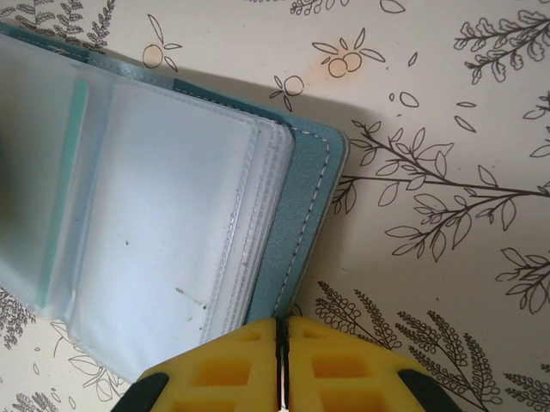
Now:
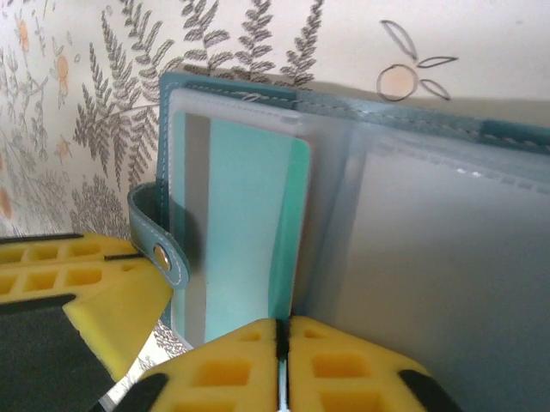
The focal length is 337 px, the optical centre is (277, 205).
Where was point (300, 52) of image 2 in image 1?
[100, 24]
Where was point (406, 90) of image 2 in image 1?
[157, 62]
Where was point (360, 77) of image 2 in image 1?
[133, 49]
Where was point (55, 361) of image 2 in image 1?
out of view
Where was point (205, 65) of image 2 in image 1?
[33, 19]
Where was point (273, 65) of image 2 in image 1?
[82, 30]
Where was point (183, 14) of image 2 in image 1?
out of view
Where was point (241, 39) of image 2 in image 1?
[62, 5]
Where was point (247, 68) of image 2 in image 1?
[64, 28]
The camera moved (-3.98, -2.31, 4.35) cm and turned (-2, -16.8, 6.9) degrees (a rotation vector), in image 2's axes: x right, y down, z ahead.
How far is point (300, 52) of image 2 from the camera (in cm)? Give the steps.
Same point in image 1: (100, 24)
Lens distortion: small
With the camera's turn undone = (100, 24) rotated by (2, 16.8, -6.9) degrees = (191, 44)
Shift in x = 191 − 300 = -109 px
Pixels from centre = 191 − 277 = -86 px
Depth = (focal length × move right − pixels from centre × move ahead) ÷ shift = (337 × (-3.98) − (-86) × 4.35) ÷ (-109) = (-1341.26 − (-374.1)) ÷ (-109) = -967.16 ÷ (-109) = 8.9 cm
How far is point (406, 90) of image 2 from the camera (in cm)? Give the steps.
Same point in image 1: (157, 62)
Lens distortion: small
With the camera's turn undone = (157, 62) rotated by (2, 16.8, -6.9) degrees = (244, 67)
Shift in x = 244 − 406 = -162 px
Pixels from centre = 244 − 277 = -33 px
Depth = (focal length × move right − pixels from centre × move ahead) ÷ shift = (337 × (-3.98) − (-33) × 4.35) ÷ (-162) = (-1341.26 − (-143.55)) ÷ (-162) = -1197.71 ÷ (-162) = 7.4 cm
